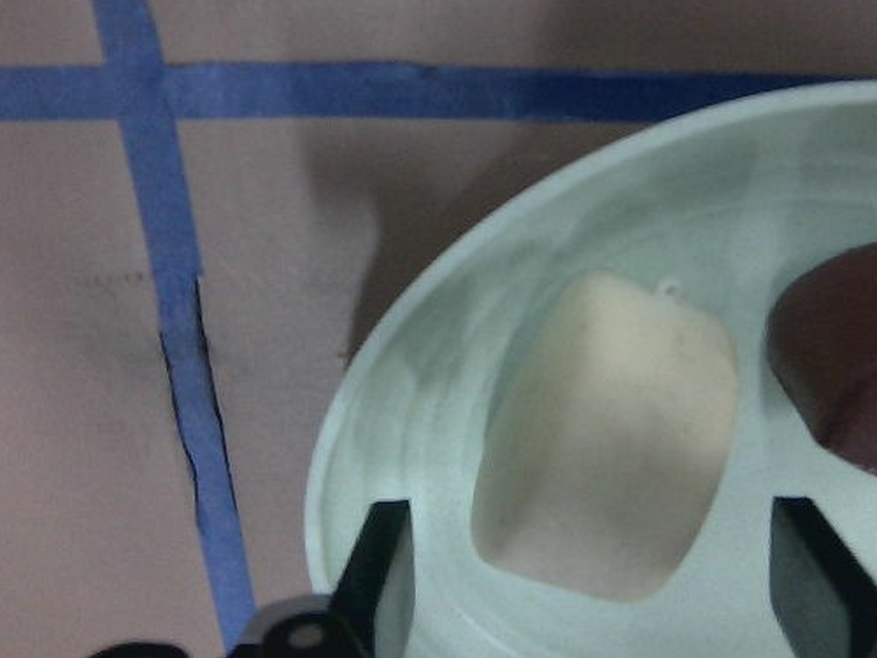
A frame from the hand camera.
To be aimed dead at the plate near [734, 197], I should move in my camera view up.
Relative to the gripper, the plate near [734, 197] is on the right.
